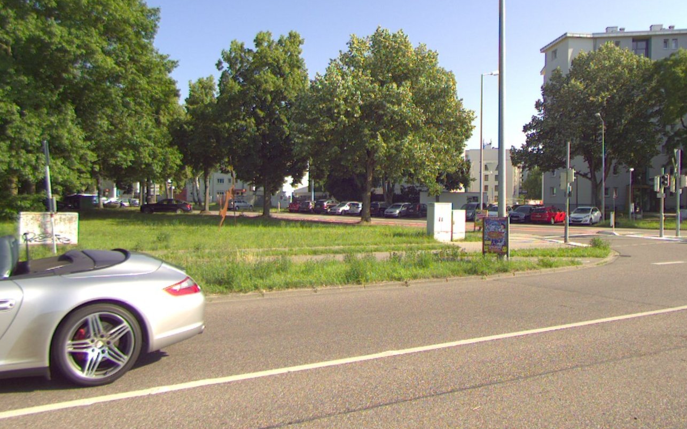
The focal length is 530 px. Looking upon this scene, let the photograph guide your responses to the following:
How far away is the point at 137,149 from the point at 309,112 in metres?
14.4

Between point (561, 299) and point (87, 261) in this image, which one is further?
point (561, 299)

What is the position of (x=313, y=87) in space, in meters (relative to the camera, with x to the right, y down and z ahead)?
(-1.61, -6.63, 28.32)

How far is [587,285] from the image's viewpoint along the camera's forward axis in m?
9.92

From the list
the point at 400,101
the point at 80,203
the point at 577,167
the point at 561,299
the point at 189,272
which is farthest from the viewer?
the point at 577,167

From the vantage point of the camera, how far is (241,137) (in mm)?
35753

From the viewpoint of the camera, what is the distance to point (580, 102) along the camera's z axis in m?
53.5

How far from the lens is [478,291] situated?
30.0 feet

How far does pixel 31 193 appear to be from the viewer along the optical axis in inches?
1360

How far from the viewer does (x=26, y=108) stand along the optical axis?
98.3 feet

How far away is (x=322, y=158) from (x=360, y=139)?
8.50 meters

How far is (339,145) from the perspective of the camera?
1347 inches

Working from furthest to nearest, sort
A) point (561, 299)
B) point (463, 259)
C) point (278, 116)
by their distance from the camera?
1. point (278, 116)
2. point (463, 259)
3. point (561, 299)

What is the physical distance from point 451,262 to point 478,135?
59.4ft

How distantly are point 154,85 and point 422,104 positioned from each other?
68.3ft

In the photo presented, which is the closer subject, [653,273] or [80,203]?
[653,273]

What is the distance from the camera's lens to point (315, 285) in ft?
31.0

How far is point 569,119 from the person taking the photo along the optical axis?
52.0 meters

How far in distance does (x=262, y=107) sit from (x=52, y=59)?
13.3m

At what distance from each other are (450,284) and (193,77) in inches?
1633

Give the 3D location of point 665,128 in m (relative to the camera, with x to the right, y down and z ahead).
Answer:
(34.99, -9.00, 56.65)

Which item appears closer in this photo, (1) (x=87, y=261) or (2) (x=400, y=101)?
(1) (x=87, y=261)

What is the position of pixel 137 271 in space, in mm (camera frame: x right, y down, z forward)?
(-1841, 485, 4723)
